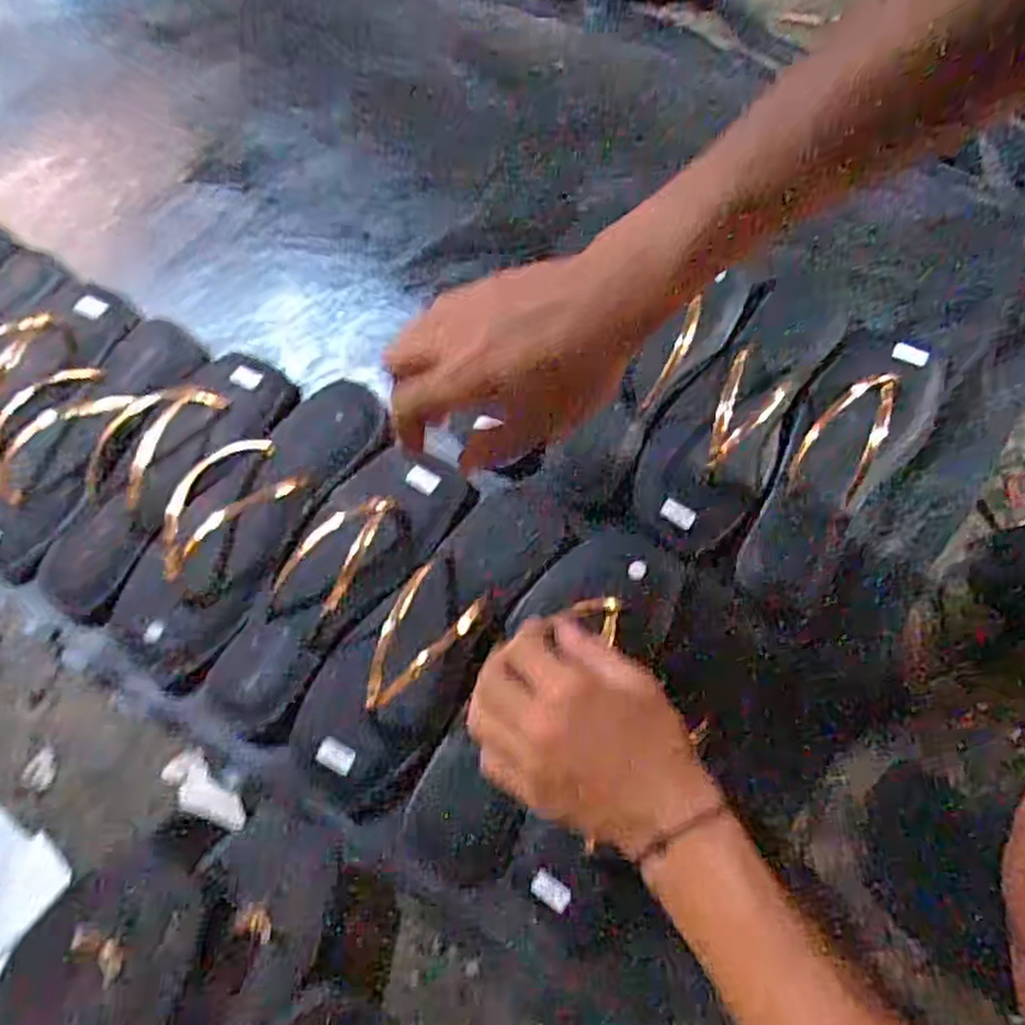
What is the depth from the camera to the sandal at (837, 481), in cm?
56.9
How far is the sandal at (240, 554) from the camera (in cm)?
58.5
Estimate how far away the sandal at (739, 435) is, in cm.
58.8
